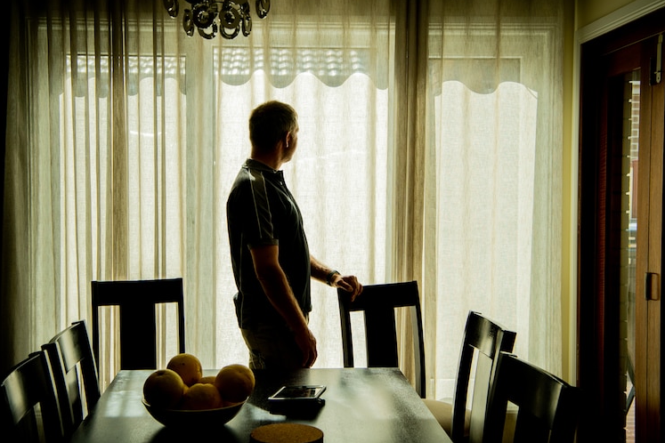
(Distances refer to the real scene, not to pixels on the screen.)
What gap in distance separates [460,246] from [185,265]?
4.51 ft

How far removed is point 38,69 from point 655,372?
3087mm

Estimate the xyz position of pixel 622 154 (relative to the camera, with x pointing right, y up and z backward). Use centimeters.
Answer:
(133, 31, -298)

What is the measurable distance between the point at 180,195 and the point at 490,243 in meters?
1.56

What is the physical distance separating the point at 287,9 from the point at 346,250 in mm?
1228

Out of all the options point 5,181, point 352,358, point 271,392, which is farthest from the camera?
point 5,181

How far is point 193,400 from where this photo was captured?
59.5 inches

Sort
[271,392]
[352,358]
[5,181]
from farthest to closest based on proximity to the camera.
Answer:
[5,181]
[352,358]
[271,392]

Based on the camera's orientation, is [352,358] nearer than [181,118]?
Yes

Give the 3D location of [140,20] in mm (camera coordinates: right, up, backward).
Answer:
(-934, 975, -3107)

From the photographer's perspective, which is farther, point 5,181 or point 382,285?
point 5,181

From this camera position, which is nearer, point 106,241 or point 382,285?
point 382,285

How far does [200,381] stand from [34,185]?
6.24 ft

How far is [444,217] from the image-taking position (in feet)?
10.7

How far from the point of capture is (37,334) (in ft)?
10.1

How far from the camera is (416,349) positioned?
2571mm

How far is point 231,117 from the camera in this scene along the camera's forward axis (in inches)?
124

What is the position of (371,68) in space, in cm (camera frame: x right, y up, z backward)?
(19, 76, -319)

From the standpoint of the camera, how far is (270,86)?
3.16 m

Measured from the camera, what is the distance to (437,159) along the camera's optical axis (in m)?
3.22

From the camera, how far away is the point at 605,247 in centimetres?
311

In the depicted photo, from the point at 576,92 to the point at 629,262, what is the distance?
35.1 inches

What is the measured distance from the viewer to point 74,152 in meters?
3.07
